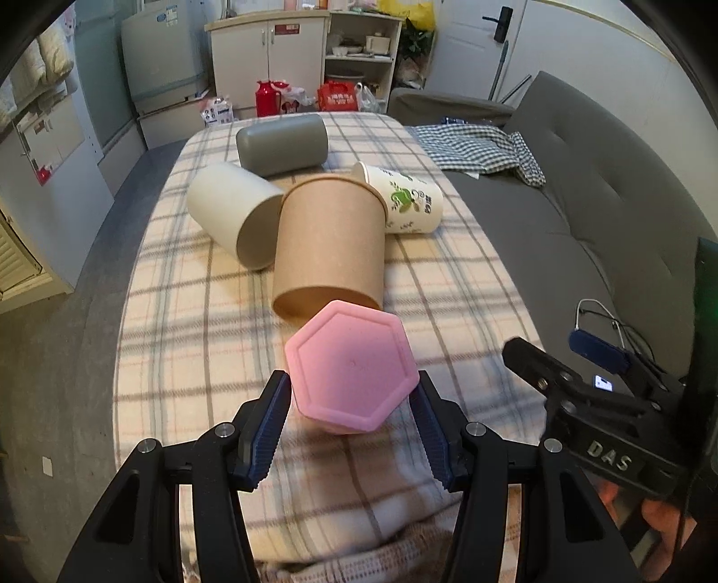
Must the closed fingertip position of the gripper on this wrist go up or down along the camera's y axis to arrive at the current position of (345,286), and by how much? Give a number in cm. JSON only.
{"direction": "up", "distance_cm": 4.6}

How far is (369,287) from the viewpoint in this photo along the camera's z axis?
16.2cm

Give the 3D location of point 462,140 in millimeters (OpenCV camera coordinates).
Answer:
(394, -579, 774)

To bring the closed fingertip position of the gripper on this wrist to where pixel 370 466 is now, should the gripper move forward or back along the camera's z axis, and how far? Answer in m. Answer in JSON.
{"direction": "forward", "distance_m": 0.032}

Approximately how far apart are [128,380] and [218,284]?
0.393 ft

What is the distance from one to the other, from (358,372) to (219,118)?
1.876 m

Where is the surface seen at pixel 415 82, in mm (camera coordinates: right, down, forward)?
(519, -1759, 1585)

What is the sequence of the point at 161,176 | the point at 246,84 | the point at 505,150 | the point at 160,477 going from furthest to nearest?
1. the point at 246,84
2. the point at 161,176
3. the point at 505,150
4. the point at 160,477

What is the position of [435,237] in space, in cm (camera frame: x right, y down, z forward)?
(9.1, -7.3, 27.6)

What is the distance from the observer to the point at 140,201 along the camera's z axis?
102.0cm

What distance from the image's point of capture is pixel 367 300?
0.537ft

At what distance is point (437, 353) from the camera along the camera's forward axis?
0.692 feet

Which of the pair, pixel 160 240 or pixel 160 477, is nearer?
pixel 160 477

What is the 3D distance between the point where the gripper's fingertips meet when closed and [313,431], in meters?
0.071

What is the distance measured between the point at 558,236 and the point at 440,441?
34.24 inches

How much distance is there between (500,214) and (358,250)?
660 mm

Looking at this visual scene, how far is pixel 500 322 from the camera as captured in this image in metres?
0.230

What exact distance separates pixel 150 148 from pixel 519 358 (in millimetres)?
2217

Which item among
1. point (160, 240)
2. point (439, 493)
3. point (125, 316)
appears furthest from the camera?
point (160, 240)

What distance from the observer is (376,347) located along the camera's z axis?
0.103m

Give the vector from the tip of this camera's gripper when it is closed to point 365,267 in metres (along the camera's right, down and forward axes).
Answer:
(0.010, -0.058, 0.034)

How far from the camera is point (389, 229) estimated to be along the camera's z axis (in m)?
0.244

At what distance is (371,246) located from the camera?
176 mm

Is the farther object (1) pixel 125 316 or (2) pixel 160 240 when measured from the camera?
(2) pixel 160 240

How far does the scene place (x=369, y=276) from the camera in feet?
0.542

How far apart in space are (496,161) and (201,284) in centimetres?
91.9
